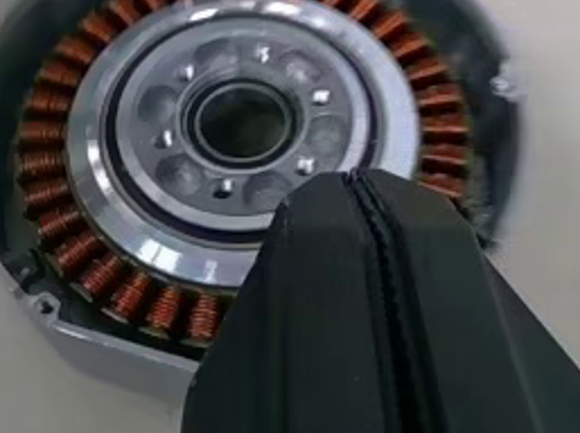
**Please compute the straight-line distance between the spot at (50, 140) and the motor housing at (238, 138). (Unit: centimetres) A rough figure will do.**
About 3 cm.

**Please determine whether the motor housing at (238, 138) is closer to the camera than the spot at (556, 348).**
No.

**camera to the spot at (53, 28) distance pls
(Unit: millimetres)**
About 162 mm.

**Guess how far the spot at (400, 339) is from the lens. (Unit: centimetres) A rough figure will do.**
About 7 cm.

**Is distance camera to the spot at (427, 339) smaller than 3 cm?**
No.

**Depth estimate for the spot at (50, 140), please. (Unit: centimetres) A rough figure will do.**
About 15 cm.

